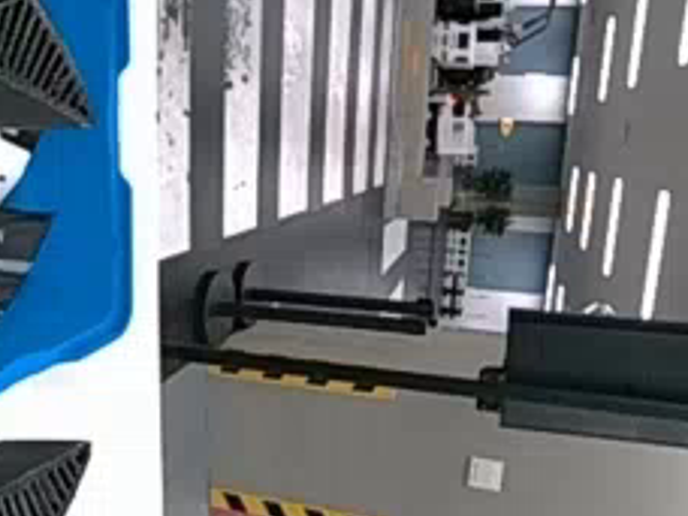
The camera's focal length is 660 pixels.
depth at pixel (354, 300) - 2.83 m
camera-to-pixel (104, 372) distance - 0.61 m
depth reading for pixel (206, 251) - 2.64 m
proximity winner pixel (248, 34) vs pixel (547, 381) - pixel (547, 381)
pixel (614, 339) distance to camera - 1.72 m
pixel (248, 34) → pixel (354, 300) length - 1.25 m
